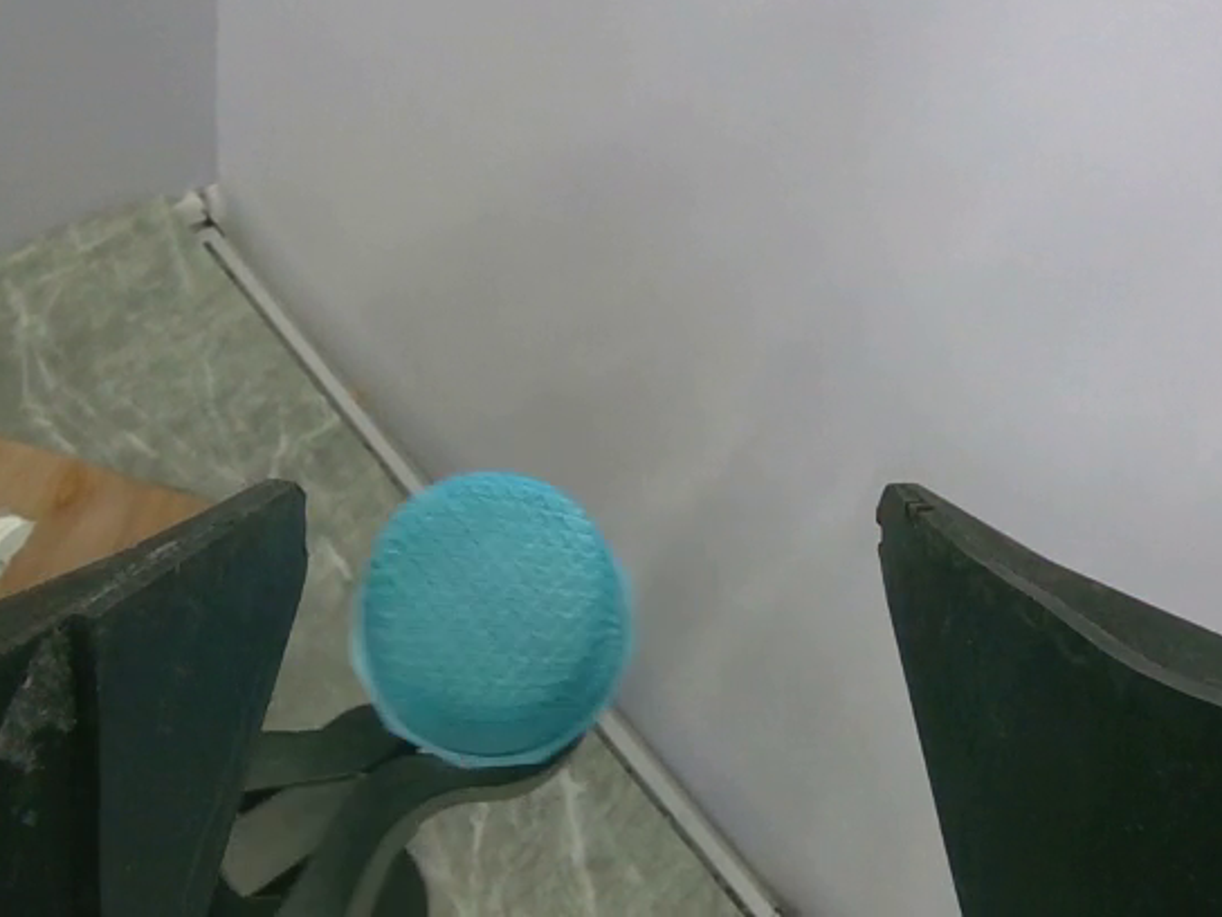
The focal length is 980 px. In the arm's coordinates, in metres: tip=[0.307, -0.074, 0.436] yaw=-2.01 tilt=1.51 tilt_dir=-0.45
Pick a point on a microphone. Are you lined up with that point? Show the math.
Microphone: pixel (495, 614)
Spot straight below the gripper: (570, 519)
Gap right in the picture: about -0.009 m
Gap up in the picture: about -0.015 m
Picture right, in the arm's axes = (cos(yaw), sin(yaw)) = (cos(-2.01), sin(-2.01)) = (-0.425, -0.905)
Picture up, in the arm's axes = (-sin(yaw), cos(yaw)) = (0.905, -0.425)
Move = gap right * picture right + gap up * picture up = -0.009 * (-0.425, -0.905) + (-0.015) * (0.905, -0.425) = (-0.010, 0.015) m
Goal = tip + move = (0.307, -0.074) + (-0.010, 0.015) = (0.297, -0.059) m
Distance to move = sqrt((-0.010)^2 + 0.015^2) = 0.018 m
Lined up (within 0.02 m)? 0.018 < 0.02, so yes
